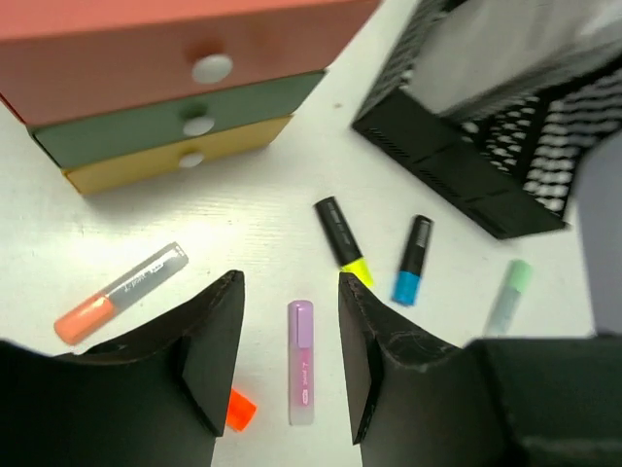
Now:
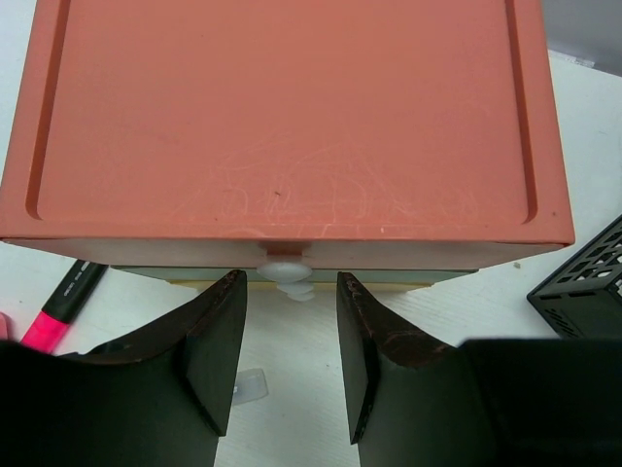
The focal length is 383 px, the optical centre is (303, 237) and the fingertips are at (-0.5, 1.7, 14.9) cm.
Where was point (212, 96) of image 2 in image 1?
out of view
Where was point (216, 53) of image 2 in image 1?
out of view
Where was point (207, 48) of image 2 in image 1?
out of view
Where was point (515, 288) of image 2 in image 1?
[341, 120]
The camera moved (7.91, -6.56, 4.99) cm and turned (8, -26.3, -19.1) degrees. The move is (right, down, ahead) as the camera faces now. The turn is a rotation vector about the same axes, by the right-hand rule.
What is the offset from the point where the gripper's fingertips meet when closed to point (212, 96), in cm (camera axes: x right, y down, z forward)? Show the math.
Same point in image 1: out of view, so can't triangulate
Estimated depth ≈ 13.1 cm
Right of the camera = (x - centre x) × depth / focal length = (212 - 303) × 13.1 / 383 = -3.1 cm
Down from the camera = (y - centre y) × depth / focal length = (96 - 237) × 13.1 / 383 = -4.8 cm
Offset = (right, down, depth) - fingertips = (-3.1, -4.8, 13.1) - (-0.5, 1.7, 14.9) = (-2.6, -6.5, -1.8) cm
Would the fingertips close on that exact spot? no
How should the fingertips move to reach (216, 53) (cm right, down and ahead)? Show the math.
Same point in image 1: out of view, so can't triangulate
Estimated depth ≈ 13.4 cm
Right of the camera = (x - centre x) × depth / focal length = (216 - 303) × 13.4 / 383 = -3.0 cm
Down from the camera = (y - centre y) × depth / focal length = (53 - 237) × 13.4 / 383 = -6.4 cm
Offset = (right, down, depth) - fingertips = (-3.0, -6.4, 13.4) - (-0.5, 1.7, 14.9) = (-2.5, -8.1, -1.5) cm
Would the fingertips close on that exact spot? no
